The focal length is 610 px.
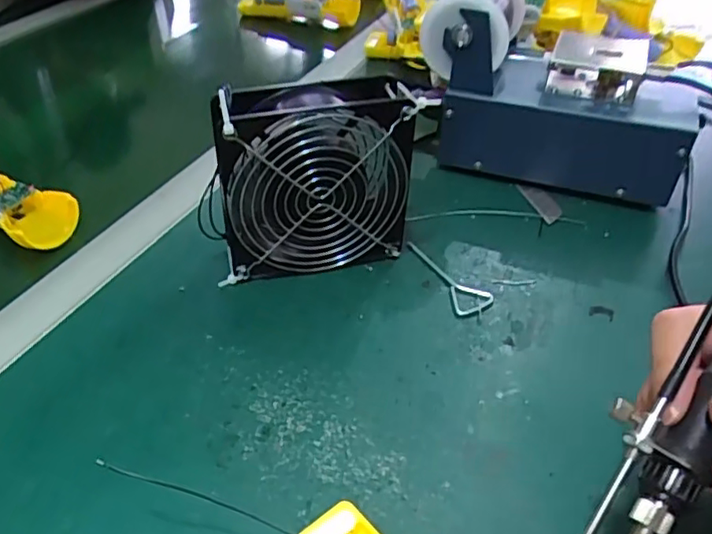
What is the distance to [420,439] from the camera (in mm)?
332

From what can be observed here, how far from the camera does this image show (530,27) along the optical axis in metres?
0.549

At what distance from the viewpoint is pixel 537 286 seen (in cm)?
42.2

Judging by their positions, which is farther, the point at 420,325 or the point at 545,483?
the point at 420,325

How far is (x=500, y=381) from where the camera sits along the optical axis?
361 millimetres

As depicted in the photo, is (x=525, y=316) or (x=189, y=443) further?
(x=525, y=316)

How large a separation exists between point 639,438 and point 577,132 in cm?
30.1

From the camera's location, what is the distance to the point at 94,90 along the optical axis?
1.463 m

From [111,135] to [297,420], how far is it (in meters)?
1.511

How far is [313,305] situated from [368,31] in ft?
1.417

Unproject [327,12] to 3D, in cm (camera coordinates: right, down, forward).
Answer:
(-3.7, -32.3, 78.0)

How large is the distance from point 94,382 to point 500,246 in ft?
0.938

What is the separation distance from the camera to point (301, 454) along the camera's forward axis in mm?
321

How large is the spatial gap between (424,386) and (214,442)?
0.401 feet

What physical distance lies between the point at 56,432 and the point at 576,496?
0.270 meters

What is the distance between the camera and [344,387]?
1.161ft

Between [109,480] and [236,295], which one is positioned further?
[236,295]

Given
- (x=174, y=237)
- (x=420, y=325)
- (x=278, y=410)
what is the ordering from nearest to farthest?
(x=278, y=410)
(x=420, y=325)
(x=174, y=237)

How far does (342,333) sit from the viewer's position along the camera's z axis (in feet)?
1.266

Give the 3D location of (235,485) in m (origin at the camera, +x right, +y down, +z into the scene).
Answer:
(-0.061, 0.110, 0.305)

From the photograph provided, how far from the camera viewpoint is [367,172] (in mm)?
393

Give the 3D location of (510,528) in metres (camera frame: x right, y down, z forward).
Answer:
(0.073, 0.123, 0.296)

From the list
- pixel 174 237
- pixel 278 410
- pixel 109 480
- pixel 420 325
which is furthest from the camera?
pixel 174 237
